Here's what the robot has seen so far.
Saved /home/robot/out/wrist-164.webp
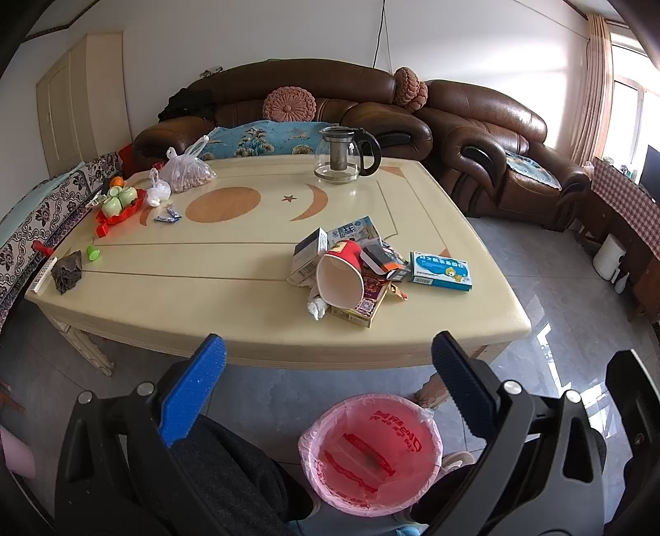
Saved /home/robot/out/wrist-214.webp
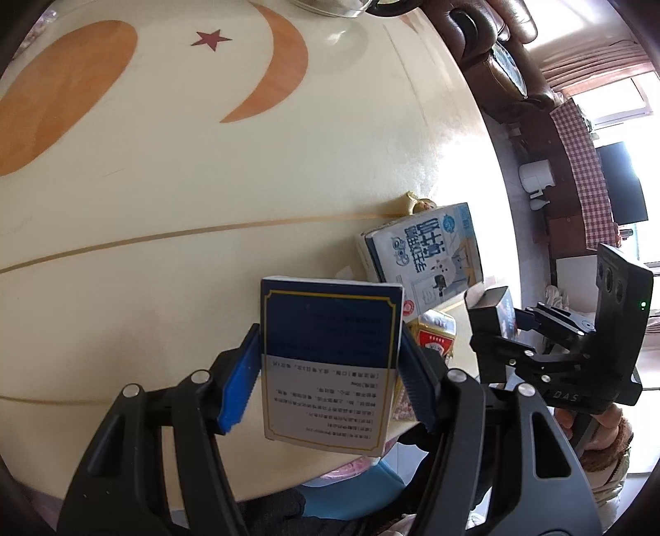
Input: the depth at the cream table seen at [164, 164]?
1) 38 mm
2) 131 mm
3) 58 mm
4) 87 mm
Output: 2
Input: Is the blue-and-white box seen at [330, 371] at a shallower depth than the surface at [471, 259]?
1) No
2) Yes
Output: 2
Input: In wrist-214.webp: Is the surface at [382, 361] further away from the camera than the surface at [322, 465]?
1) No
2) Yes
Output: 1
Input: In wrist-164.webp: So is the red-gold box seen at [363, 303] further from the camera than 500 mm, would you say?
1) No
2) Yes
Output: 1
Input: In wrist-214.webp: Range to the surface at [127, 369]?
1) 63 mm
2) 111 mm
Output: 2
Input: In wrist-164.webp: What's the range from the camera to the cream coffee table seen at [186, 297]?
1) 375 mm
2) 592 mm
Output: 1
